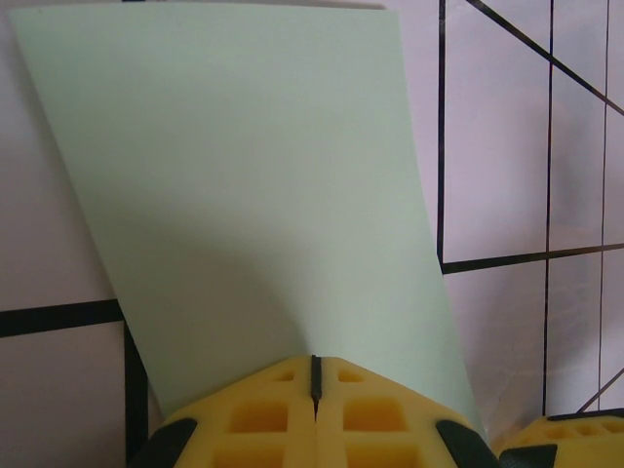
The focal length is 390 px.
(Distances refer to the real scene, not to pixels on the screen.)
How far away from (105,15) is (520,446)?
0.645ft

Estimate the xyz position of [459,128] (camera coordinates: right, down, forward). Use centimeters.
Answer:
(5.4, -3.9, 14.0)

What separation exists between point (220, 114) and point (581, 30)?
247mm

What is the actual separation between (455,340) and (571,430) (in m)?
0.074

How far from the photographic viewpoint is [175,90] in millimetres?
74

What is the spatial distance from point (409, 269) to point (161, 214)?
0.259ft

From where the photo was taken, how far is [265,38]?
8.7 cm

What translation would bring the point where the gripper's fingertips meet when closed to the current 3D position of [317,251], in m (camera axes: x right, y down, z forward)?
(0.000, -0.030, 0.004)

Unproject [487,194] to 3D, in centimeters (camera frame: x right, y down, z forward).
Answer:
(7.1, -1.7, 15.4)

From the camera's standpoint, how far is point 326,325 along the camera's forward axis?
3.96 inches

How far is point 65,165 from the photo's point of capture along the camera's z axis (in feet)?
0.206

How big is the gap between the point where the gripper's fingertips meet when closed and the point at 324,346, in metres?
0.009

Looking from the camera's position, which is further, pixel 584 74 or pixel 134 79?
pixel 584 74

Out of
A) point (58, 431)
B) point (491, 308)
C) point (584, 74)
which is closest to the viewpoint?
point (58, 431)

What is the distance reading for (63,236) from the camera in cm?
6.3

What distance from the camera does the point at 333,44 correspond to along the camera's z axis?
3.93 inches

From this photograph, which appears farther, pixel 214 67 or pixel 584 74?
pixel 584 74

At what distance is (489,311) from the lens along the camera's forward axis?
0.518ft

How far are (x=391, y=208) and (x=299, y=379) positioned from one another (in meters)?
0.060

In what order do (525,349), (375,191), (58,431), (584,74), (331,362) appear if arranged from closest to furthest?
(58,431) → (331,362) → (375,191) → (525,349) → (584,74)

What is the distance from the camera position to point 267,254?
0.290 ft

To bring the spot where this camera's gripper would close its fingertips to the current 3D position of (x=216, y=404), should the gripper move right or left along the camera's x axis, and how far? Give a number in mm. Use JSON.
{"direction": "left", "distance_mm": 18}

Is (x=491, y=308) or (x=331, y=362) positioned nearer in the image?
(x=331, y=362)

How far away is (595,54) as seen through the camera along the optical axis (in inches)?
9.47

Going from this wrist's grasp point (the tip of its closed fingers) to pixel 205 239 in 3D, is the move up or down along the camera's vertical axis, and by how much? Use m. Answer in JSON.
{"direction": "up", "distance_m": 0.034}

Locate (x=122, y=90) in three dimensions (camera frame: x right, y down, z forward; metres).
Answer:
(-0.033, -0.026, 0.068)

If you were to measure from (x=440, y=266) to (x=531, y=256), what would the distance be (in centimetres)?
8.0
